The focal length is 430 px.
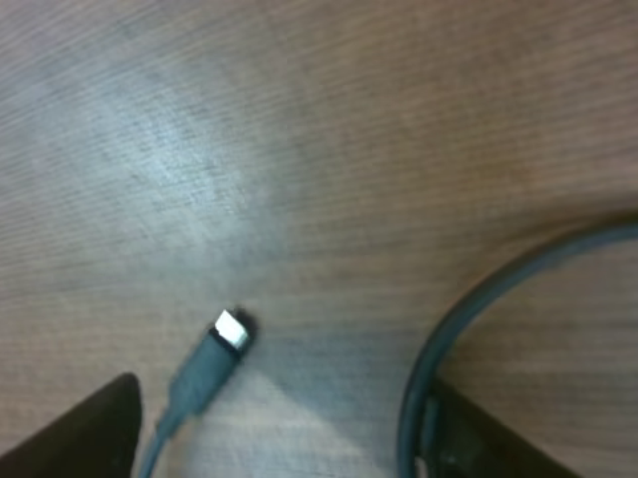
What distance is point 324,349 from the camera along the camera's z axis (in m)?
0.104

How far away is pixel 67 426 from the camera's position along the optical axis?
64 millimetres

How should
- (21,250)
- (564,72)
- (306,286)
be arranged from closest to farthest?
(564,72) < (306,286) < (21,250)

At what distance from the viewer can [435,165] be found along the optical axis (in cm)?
8.7

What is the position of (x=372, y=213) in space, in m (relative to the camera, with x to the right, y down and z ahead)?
(0.011, -0.006, 0.093)

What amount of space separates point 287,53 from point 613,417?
0.097 m

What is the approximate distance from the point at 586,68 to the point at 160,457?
14.8 cm

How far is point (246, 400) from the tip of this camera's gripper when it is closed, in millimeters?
26

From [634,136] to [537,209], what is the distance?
0.73 inches

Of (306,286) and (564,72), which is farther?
(306,286)

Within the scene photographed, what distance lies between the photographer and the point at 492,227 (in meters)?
0.087

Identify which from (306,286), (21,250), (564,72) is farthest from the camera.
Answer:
(21,250)

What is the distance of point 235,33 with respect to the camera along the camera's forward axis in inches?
3.66

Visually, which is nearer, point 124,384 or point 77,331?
point 124,384

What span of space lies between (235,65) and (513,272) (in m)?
0.072

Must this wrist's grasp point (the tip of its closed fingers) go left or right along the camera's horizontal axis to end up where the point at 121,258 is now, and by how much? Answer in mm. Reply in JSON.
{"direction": "left", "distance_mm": 48}

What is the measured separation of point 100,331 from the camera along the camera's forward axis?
0.128 metres

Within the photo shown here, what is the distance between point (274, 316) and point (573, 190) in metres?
0.068

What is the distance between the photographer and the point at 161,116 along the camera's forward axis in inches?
4.07

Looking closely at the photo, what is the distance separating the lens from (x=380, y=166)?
0.090 m

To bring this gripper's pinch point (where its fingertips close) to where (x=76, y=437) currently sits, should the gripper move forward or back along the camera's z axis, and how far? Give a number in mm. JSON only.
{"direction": "back", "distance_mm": 32}

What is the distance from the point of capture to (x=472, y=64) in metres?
0.081

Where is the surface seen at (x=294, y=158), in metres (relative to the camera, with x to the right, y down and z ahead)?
(-0.006, -0.018, 0.096)

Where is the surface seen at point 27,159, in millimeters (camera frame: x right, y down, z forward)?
(-87, -24, 121)

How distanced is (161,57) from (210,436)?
0.104 meters

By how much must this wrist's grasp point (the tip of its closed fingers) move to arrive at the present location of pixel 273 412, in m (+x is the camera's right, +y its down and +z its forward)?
(-0.004, 0.011, 0.019)

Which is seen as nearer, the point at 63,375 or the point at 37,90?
the point at 37,90
